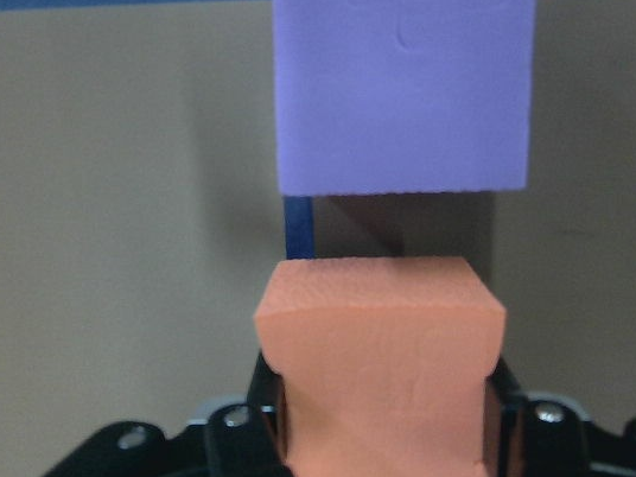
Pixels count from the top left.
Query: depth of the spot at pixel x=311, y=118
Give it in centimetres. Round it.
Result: 13 centimetres.
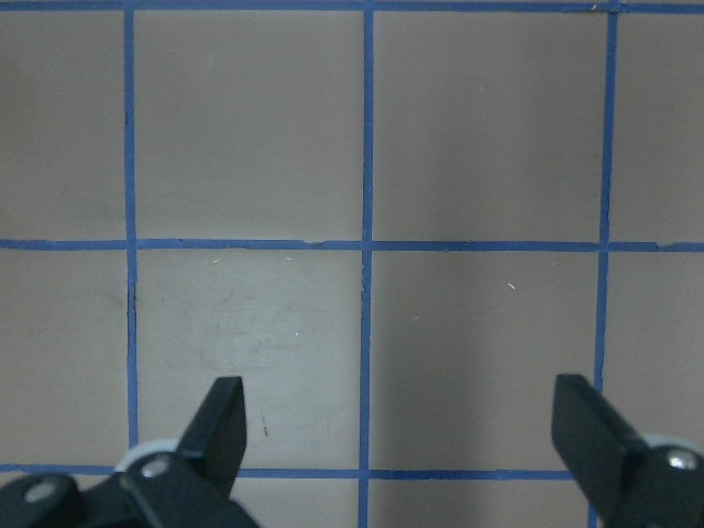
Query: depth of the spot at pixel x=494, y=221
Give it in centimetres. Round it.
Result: 52 centimetres.
